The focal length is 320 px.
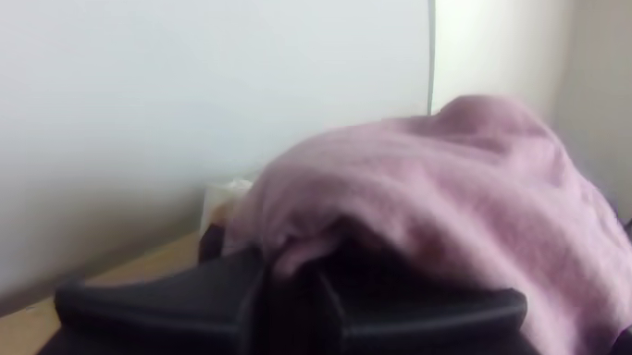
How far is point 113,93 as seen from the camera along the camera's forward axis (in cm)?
33.4

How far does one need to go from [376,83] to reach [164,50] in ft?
1.178

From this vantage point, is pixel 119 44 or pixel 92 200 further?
pixel 92 200

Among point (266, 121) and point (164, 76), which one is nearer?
point (164, 76)

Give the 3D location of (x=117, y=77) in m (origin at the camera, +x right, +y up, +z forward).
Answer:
(-0.246, 0.124, 0.325)

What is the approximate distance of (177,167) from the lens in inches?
17.47

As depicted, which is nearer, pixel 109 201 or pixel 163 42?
pixel 163 42

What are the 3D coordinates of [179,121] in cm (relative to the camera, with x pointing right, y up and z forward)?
(-18.8, 7.7, 40.5)

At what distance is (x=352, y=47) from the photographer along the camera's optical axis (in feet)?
1.560

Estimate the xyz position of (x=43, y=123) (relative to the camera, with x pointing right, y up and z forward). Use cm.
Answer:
(-35.1, 6.7, 29.5)

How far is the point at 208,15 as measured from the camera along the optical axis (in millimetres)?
343

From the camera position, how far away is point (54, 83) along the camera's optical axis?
28.0cm

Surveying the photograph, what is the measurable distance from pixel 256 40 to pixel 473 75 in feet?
1.777

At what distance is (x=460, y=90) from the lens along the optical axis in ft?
2.228

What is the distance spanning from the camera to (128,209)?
1.430 feet

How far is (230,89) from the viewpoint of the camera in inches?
16.46

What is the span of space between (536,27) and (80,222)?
3.930 ft

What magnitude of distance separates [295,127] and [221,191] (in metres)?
0.284

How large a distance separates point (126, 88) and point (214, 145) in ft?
0.525

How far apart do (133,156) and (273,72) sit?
0.235m

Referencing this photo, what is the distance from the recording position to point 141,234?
0.472m

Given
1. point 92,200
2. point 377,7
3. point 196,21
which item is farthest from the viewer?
point 377,7

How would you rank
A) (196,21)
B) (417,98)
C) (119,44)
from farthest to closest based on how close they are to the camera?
1. (417,98)
2. (196,21)
3. (119,44)
